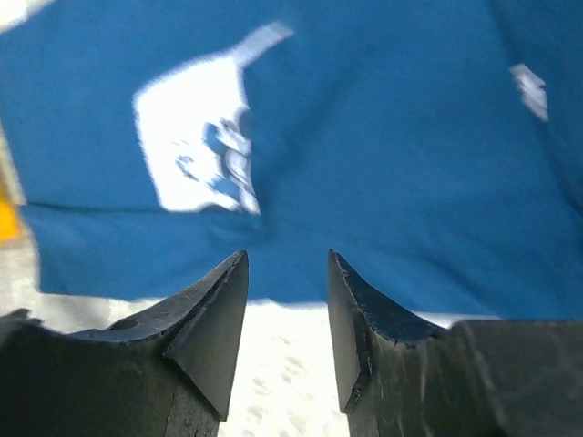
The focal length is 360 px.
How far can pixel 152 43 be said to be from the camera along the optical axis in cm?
30.8

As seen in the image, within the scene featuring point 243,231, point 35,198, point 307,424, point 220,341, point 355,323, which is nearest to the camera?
point 355,323

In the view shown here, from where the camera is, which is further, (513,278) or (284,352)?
(284,352)

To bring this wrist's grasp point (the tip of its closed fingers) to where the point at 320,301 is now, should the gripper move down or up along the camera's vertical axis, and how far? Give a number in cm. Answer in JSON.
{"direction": "down", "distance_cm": 5.0}

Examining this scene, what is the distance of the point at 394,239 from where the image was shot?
0.24m

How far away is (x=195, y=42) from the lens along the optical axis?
11.29 inches

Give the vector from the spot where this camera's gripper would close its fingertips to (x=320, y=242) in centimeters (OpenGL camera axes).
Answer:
(2.2, -0.1, -12.5)

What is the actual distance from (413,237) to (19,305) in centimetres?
63.3

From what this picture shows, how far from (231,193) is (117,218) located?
16.2 cm

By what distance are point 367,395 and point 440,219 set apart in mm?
186

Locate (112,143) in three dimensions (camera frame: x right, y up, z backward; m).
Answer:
(-0.191, 0.075, -0.364)

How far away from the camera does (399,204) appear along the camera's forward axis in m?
0.24

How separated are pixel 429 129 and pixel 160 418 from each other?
20.9 cm

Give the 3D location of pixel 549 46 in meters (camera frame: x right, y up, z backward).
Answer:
(0.130, 0.088, -0.184)

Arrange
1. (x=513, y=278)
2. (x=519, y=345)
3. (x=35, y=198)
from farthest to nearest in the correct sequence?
(x=35, y=198)
(x=513, y=278)
(x=519, y=345)

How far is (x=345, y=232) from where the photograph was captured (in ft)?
0.86

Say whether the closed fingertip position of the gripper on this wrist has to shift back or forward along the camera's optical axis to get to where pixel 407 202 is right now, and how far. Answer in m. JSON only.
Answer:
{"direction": "forward", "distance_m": 0.087}

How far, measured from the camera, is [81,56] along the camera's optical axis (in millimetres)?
356

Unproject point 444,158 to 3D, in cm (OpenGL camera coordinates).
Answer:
(9.0, 3.6, -22.0)

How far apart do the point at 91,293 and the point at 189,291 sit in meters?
0.43

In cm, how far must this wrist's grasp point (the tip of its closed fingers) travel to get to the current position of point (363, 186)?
11.8

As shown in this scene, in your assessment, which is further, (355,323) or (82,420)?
(355,323)

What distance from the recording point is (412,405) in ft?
0.16

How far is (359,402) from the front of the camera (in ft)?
0.23

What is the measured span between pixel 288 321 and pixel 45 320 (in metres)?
0.44

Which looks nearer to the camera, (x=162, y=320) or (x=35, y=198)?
(x=162, y=320)

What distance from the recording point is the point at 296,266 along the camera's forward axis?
29.0cm
